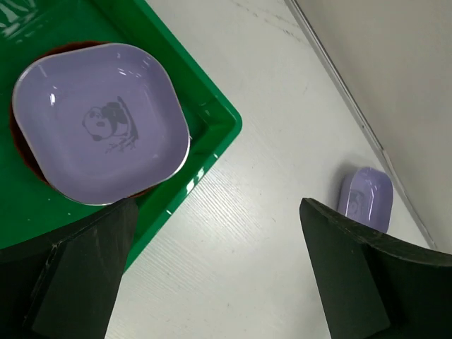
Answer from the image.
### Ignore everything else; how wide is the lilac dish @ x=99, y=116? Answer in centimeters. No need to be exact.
Around 14 centimeters, I'd say.

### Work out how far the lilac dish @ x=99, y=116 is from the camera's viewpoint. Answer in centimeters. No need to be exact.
I'd say 29 centimeters.

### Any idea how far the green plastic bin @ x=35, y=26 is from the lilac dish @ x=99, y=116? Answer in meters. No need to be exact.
Approximately 0.11 meters.

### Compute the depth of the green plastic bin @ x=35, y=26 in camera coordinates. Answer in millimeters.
282 millimeters.

